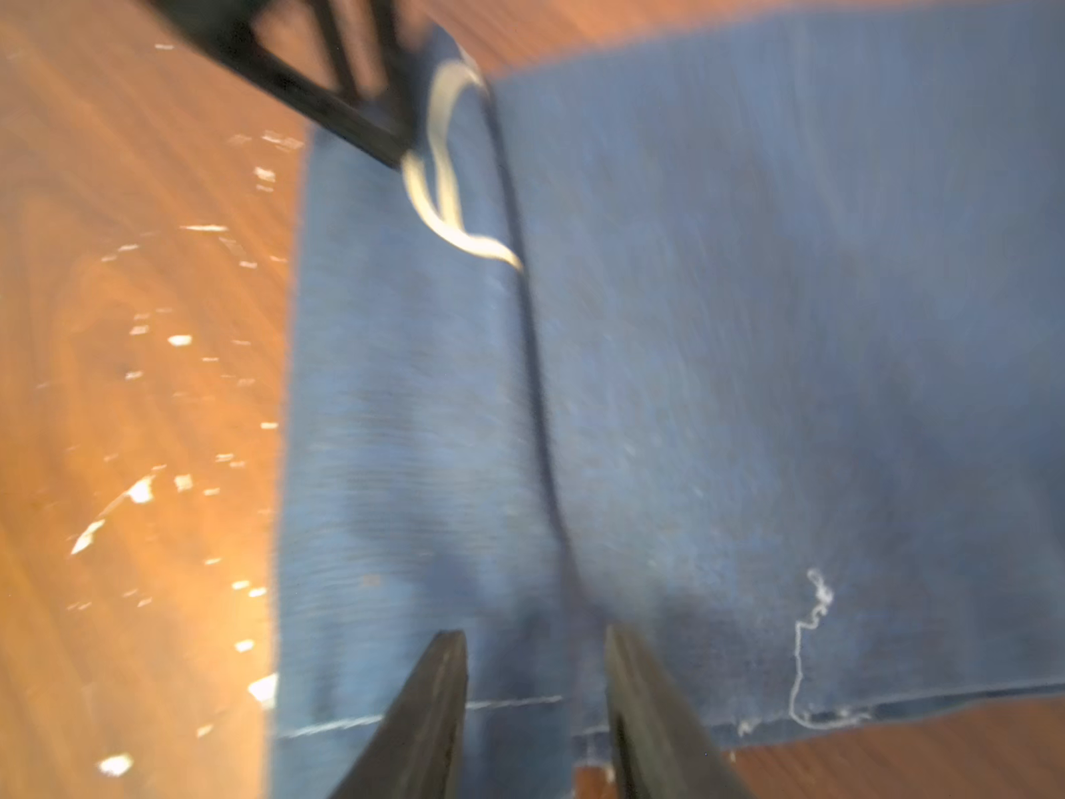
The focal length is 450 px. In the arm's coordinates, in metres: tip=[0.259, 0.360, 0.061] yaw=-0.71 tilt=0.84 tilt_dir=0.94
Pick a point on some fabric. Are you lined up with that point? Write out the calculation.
Fabric: pixel (773, 434)
Spot straight below the gripper: (512, 642)
Error right in the image ≈ 0.078 m
Error up in the image ≈ 0.052 m
Image right, in the arm's axes = (cos(yaw), sin(yaw)) = (cos(-0.71), sin(-0.71)) = (0.758, -0.652)
Image up, in the arm's axes = (-sin(yaw), cos(yaw)) = (0.652, 0.758)
Move = error right · image right + error up · image up = 0.078 · (0.758, -0.652) + 0.052 · (0.652, 0.758) = (0.093, -0.011) m
Target = tip + move = (0.259, 0.360) + (0.093, -0.011) = (0.352, 0.349) m
Length of the move = √(0.093² + (-0.011)²) = 0.094 m
Lined up (within 0.02 m)? 0.094 ≥ 0.02, so no
